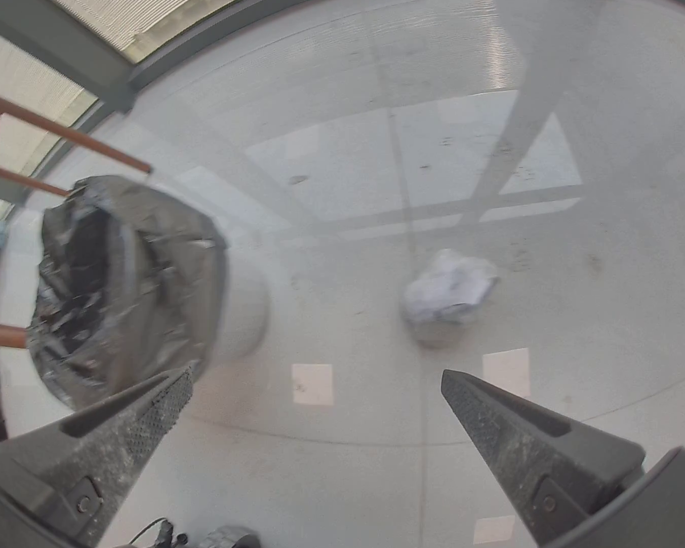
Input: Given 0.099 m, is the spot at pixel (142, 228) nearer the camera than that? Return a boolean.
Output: false
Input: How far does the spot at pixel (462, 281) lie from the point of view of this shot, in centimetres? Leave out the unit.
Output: 24.7
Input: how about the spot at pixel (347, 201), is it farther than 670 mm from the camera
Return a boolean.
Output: false
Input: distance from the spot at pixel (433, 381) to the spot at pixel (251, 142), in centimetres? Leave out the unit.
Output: 49.4
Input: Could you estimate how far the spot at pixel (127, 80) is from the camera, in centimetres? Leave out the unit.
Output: 56.5
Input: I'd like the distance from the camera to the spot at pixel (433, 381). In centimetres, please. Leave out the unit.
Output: 31.8
